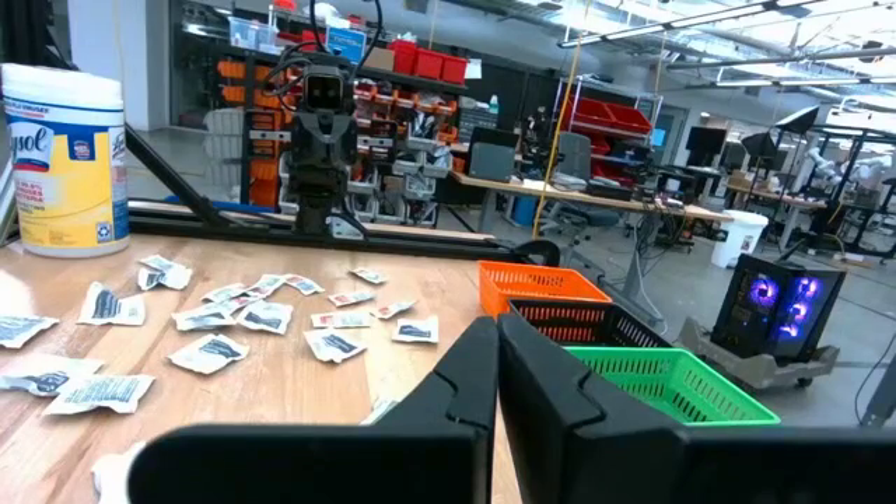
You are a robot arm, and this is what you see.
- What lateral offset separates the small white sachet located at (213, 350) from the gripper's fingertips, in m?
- Left: 0.225 meters.
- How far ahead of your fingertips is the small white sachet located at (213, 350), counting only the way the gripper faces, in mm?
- 257 millimeters.
